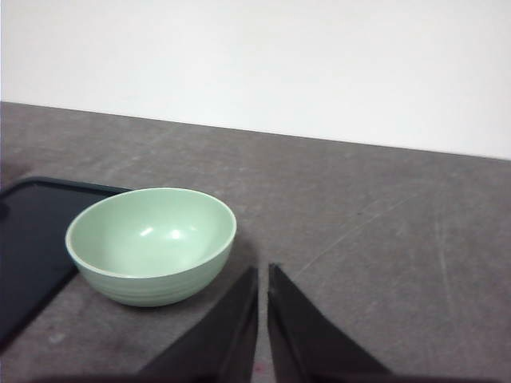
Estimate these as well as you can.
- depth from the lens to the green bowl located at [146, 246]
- 36.4 cm
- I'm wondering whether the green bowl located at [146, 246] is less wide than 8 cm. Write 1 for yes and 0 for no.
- 0
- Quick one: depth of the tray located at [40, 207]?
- 41.4 cm
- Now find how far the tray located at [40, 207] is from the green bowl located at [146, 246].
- 15.0 cm
